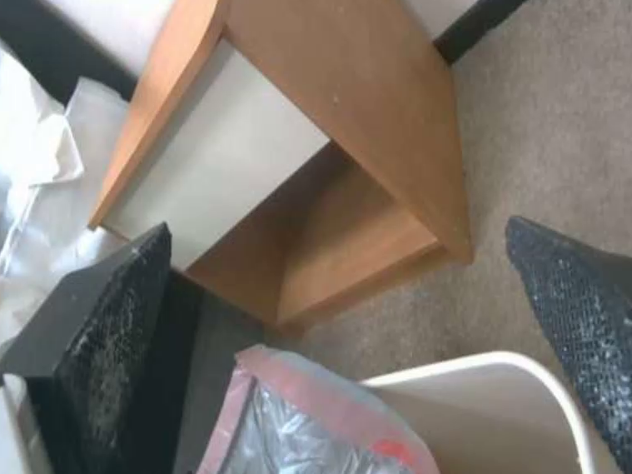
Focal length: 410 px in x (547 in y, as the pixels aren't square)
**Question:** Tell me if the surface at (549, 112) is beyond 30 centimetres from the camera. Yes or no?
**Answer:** Yes.

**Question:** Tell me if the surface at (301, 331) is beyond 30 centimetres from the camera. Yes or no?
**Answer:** Yes.

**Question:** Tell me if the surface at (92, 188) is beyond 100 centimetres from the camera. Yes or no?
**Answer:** No.

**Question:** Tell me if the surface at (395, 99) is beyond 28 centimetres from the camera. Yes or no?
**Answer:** Yes.

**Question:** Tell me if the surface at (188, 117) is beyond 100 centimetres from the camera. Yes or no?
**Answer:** No.

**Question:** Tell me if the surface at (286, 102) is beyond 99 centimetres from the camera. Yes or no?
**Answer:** No.

